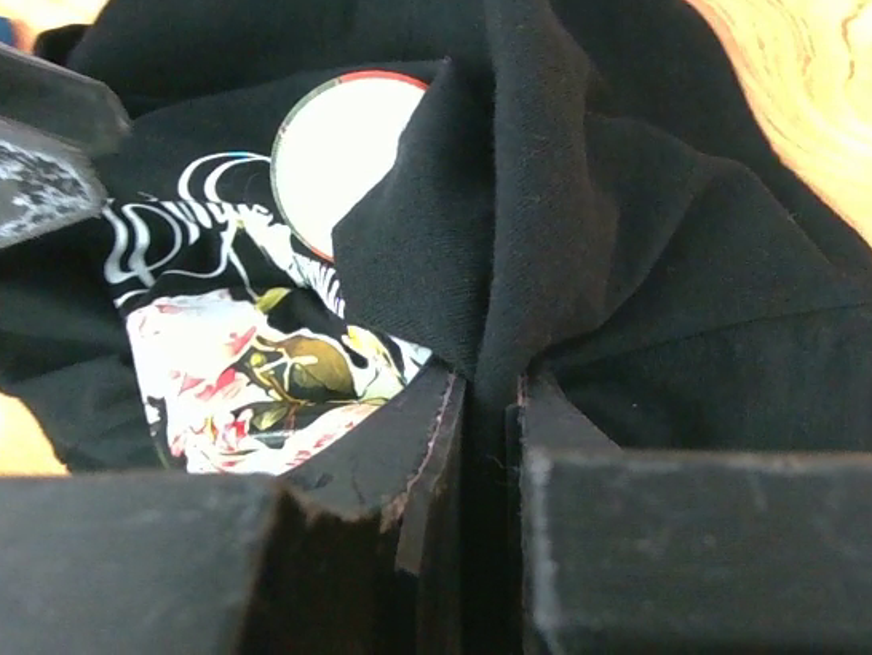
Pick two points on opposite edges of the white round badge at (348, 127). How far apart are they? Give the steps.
True span ~ 3.7 cm
Edges: (287, 221), (385, 72)
Apparent span = sqrt((385 - 287)**2 + (221 - 72)**2) = 178 px
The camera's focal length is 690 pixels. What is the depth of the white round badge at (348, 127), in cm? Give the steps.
Distance from the camera = focal length * true span / apparent span = 690 * 3.7 / 178 = 14.3 cm
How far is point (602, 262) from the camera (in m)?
0.13
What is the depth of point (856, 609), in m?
0.03
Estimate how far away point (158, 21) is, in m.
0.21
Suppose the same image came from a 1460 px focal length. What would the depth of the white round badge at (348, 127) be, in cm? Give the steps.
Distance from the camera = focal length * true span / apparent span = 1460 * 3.7 / 178 = 30.3 cm
